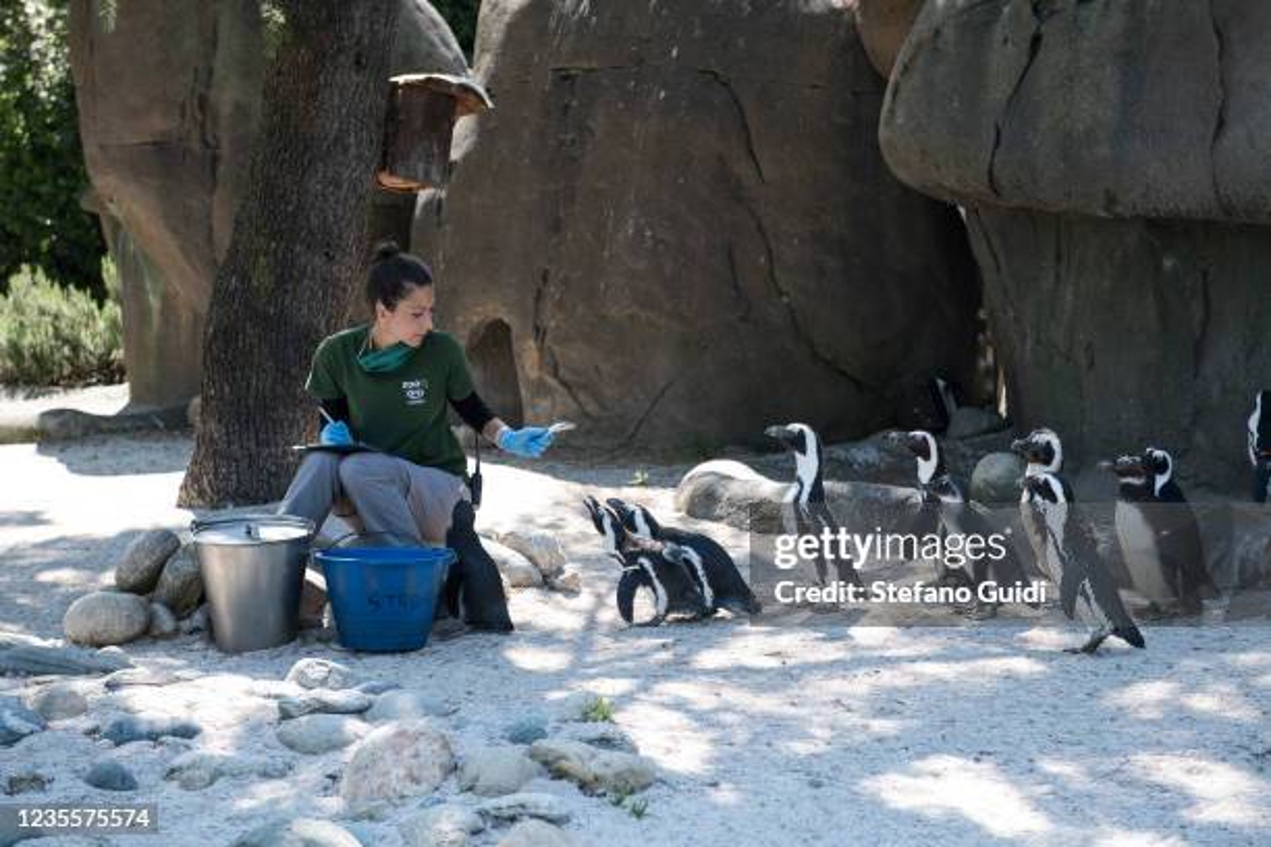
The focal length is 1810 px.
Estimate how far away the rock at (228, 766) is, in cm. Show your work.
Endpoints: (165, 769), (292, 769)
Actual size ≈ 30.3 cm
Apparent size = 292 - 165 = 127 px
Distance from the camera = focal length * actual size / apparent size = 1810 * 30.3 / 127 = 431.8 cm
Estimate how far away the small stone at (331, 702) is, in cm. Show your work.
Endpoints: (277, 706), (373, 699)
Actual size ≈ 25.6 cm
Apparent size = sqrt((373 - 277)^2 + (706 - 699)^2) = 96 px
Distance from the camera = focal length * actual size / apparent size = 1810 * 25.6 / 96 = 482.7 cm
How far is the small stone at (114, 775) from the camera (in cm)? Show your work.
Endpoints: (84, 775), (138, 782)
Actual size ≈ 12.7 cm
Apparent size = sqrt((138 - 84)^2 + (782 - 775)^2) = 54 px
Distance from the camera = focal length * actual size / apparent size = 1810 * 12.7 / 54 = 425.7 cm
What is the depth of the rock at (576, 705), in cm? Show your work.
Endpoints: (553, 702), (605, 703)
Actual size ≈ 13.6 cm
Apparent size = sqrt((605 - 553)^2 + (703 - 702)^2) = 52 px
Distance from the camera = focal length * actual size / apparent size = 1810 * 13.6 / 52 = 473.4 cm
